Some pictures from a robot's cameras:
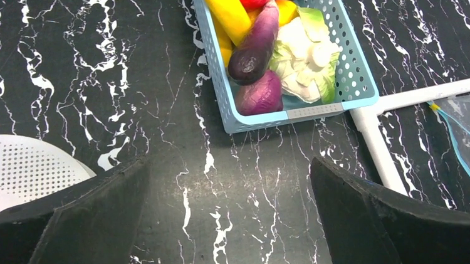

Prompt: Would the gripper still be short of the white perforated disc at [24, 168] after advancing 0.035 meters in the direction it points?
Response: Yes

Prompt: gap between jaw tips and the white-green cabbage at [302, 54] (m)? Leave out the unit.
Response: 0.256

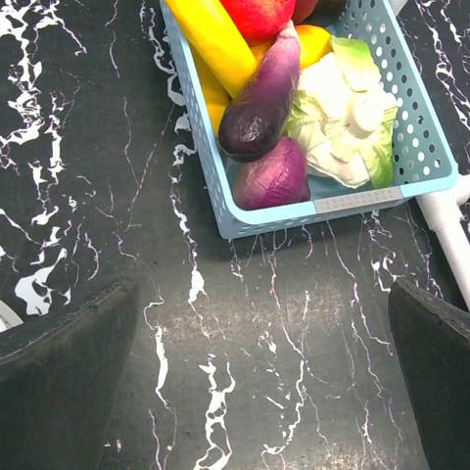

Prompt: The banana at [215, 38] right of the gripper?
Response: No

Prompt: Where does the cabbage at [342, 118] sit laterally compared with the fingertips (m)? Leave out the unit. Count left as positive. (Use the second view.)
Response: -0.065

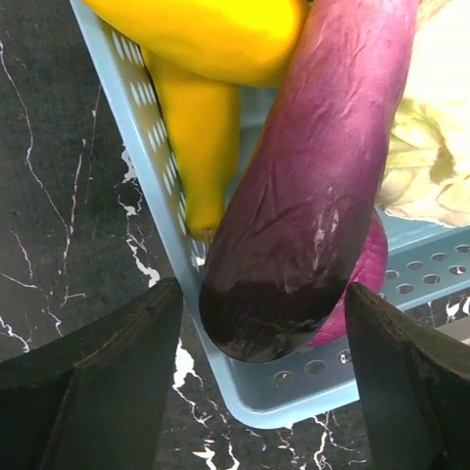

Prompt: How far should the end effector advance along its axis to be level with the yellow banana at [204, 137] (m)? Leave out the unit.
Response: 0.059

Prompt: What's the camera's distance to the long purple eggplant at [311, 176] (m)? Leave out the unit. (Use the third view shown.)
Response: 0.116

